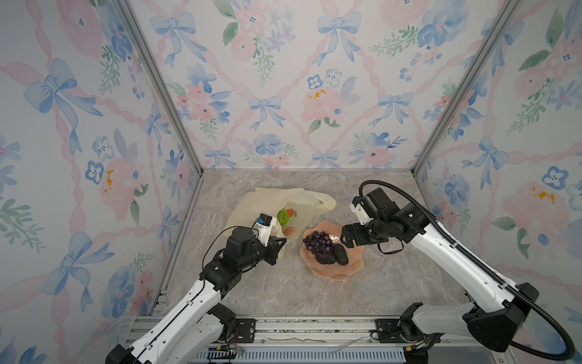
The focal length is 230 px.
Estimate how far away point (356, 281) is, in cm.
86.6
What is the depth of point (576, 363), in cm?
55.4
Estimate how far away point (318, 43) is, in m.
0.827
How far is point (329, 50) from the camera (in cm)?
84.1
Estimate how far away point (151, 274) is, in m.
0.863
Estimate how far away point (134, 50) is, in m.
0.783
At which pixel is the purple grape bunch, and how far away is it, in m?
(320, 242), 0.897 m
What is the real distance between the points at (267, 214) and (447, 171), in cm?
87.6
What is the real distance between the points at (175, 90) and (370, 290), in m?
1.110
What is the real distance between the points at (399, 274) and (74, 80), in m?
1.161
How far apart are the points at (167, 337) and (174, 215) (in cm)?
68.8
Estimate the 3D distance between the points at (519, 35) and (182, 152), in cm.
136.2
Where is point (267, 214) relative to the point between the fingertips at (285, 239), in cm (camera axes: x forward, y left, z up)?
-7.8, 4.9, 8.9
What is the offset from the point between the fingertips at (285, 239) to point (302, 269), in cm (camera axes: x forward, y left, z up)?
12.7, -6.2, -14.6
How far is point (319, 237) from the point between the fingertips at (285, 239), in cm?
20.5
